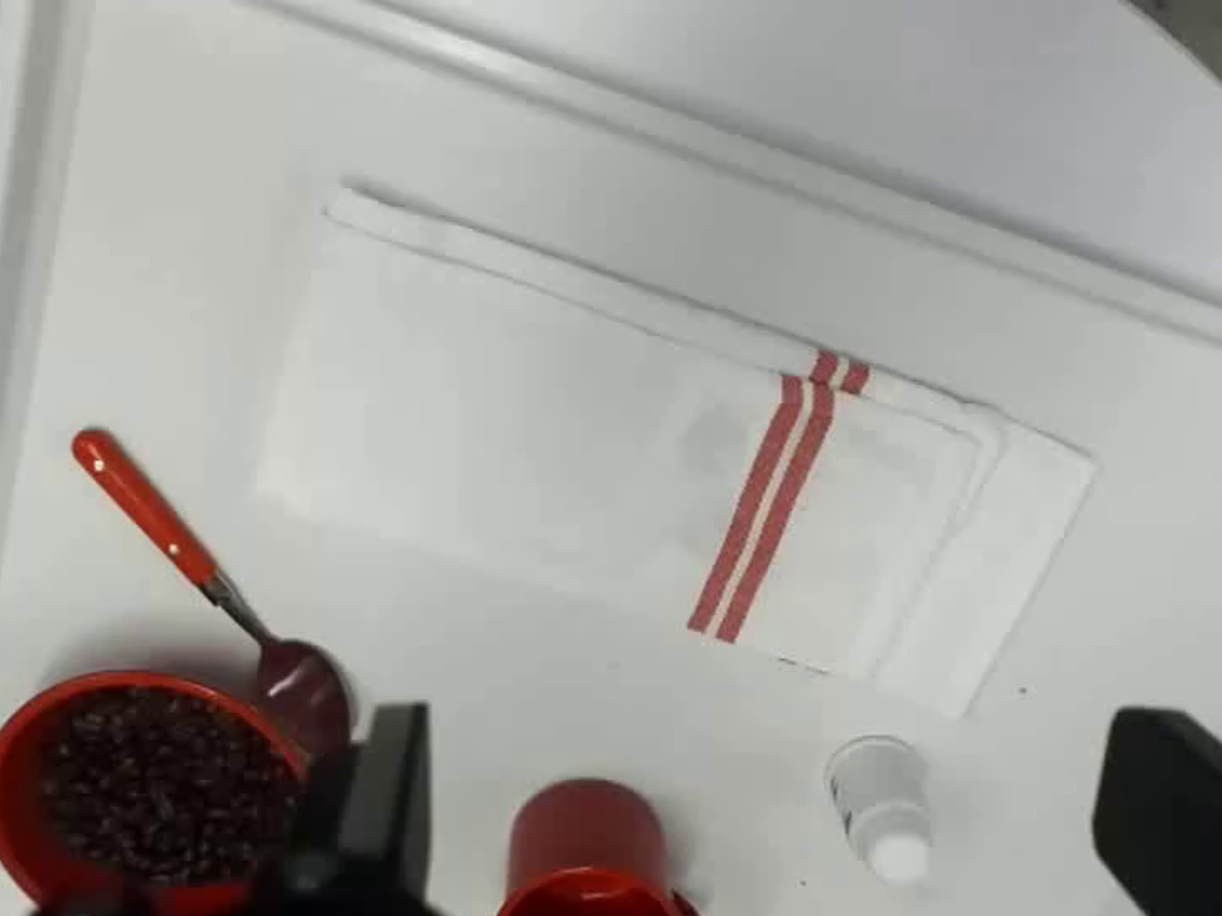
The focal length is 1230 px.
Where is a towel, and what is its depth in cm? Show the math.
Location: (567, 431)
Edges: (290, 343), (1040, 574)
Size in the image = √((1040 − 290)² + (574 − 343)²) = 785 px
True size ≈ 35.5 cm
Distance from the camera = focal length × true size / size in the image = 1230 × 35.5 / 785 = 55.6 cm
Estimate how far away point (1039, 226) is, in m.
0.506
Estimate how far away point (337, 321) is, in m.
0.537
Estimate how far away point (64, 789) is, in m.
0.621
